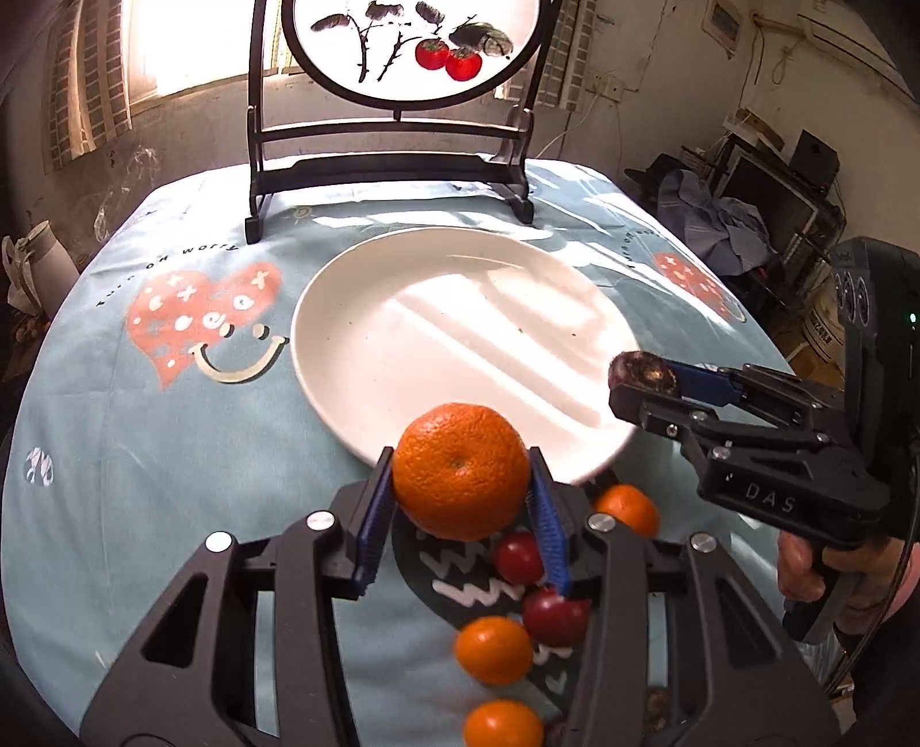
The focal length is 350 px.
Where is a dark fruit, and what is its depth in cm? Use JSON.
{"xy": [516, 556], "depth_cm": 15.9}
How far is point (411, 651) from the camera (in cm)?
13.4
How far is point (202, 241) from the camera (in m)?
0.305
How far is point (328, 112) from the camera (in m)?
0.754
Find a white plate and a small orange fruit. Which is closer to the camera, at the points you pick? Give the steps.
White plate: pixel (417, 320), depth ≈ 27.3 cm
Small orange fruit: pixel (461, 462), depth ≈ 9.7 cm
Comparison: 9.7 < 27.3
Closer: small orange fruit
